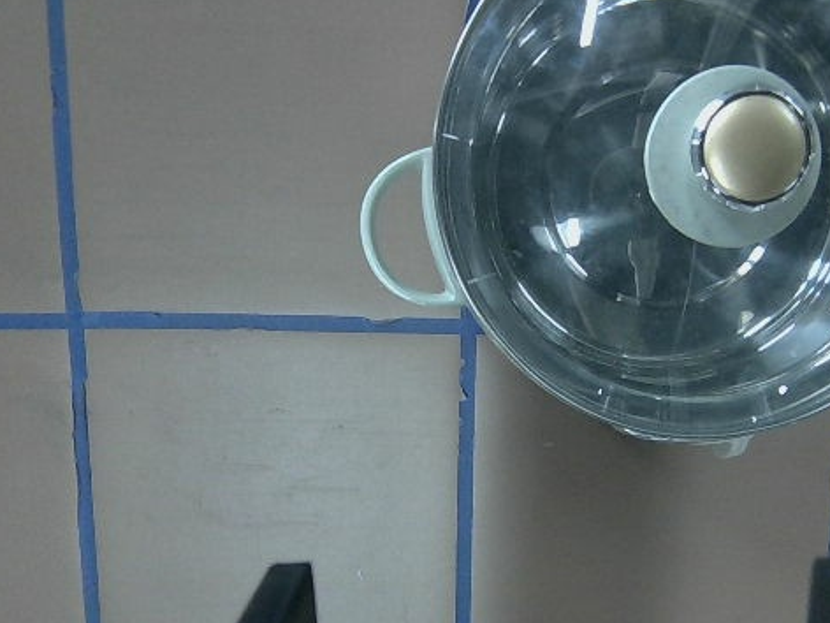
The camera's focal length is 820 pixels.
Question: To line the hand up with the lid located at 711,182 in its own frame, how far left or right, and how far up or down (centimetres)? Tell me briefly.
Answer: Shift 6.2 cm to the right and 8.1 cm up.

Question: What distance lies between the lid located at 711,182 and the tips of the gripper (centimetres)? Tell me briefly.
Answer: The lid located at 711,182 is 19.3 cm away.

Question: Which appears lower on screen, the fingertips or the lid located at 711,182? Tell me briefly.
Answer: In the image, the fingertips appear lower than the lid located at 711,182.

